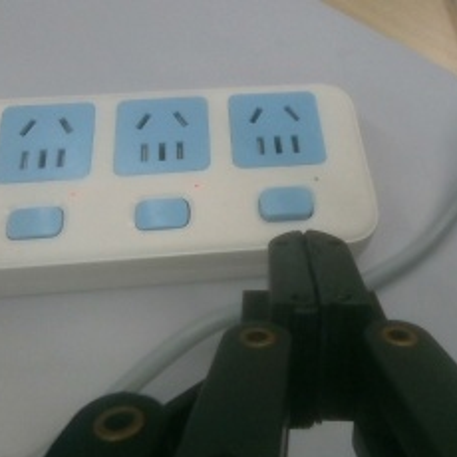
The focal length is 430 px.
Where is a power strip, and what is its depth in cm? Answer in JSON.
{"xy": [122, 187], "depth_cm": 15.0}
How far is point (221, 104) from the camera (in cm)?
16.7
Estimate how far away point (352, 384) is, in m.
0.080
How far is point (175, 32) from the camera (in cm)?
22.3
